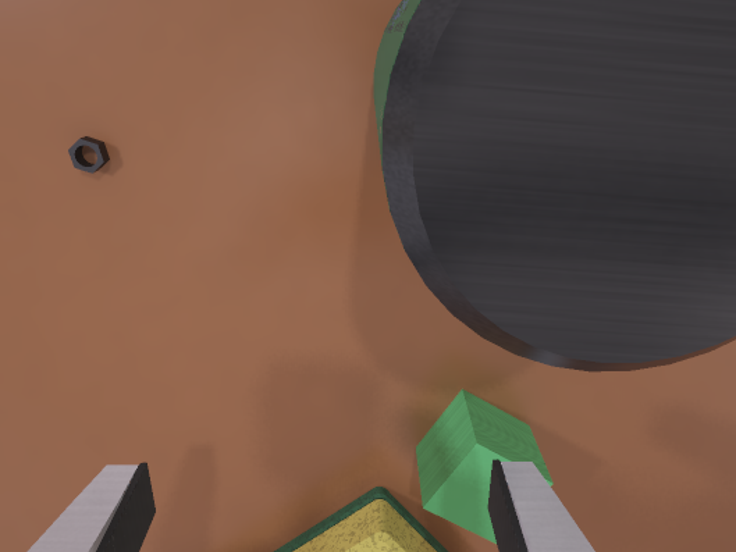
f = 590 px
Could you work out the distance between the cube at x=468, y=460 and the nut at x=80, y=159?
Answer:
15.8 cm
Using depth, how far is the can at x=608, y=138 from the spot at pixel x=363, y=146?
Answer:
11.7 cm
Give me the depth of the can at x=608, y=138.
Answer:
7.8 cm
The spot at pixel x=287, y=273 to the spot at pixel x=383, y=277, how far?
Answer:
3.3 cm
At what distance from the camera does the nut at x=80, y=159 appear?
Answer:
18.6 cm
